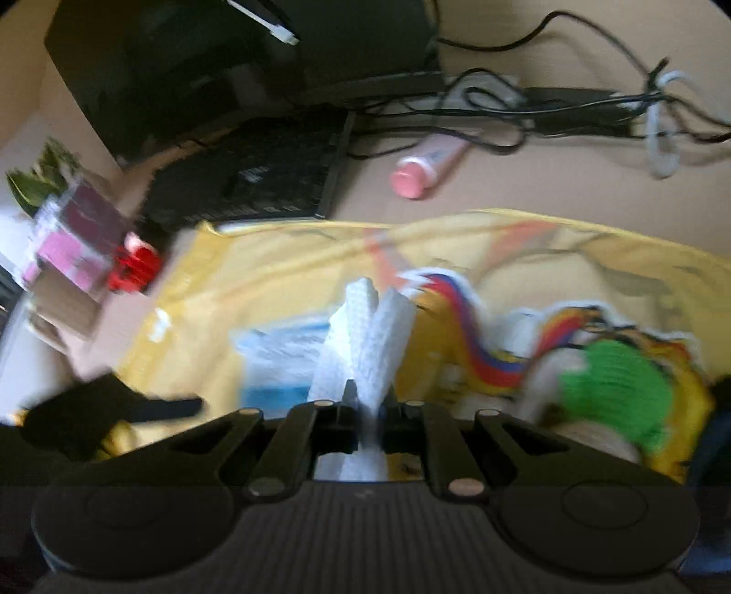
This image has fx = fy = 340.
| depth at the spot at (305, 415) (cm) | 8.9 |
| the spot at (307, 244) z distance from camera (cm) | 30.2 |
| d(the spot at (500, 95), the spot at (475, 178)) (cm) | 11.3 |
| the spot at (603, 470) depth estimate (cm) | 5.3 |
